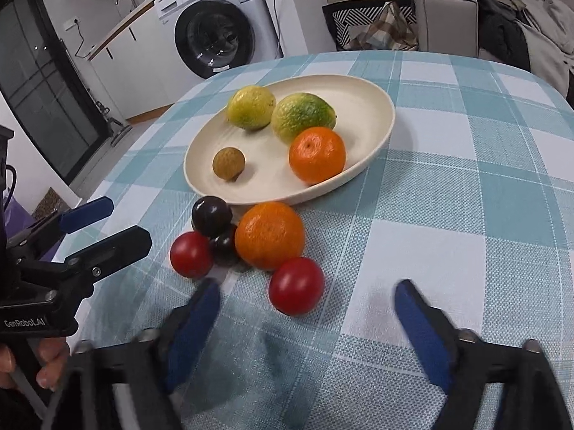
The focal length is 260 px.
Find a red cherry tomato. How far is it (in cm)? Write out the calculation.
Position in the image: (298, 283)
Endpoints: (280, 311), (313, 260)
Apparent size = √((313 − 280)² + (311 − 260)²) = 61 px
Actual size ≈ 3.1 cm
Depth = focal length × actual size ÷ apparent size = 260 × 3.1 ÷ 61 = 13.2 cm
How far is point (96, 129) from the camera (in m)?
1.63
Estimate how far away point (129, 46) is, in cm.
114.1
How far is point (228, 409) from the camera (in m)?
0.11
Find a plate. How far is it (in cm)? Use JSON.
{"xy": [365, 110], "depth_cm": 22.8}
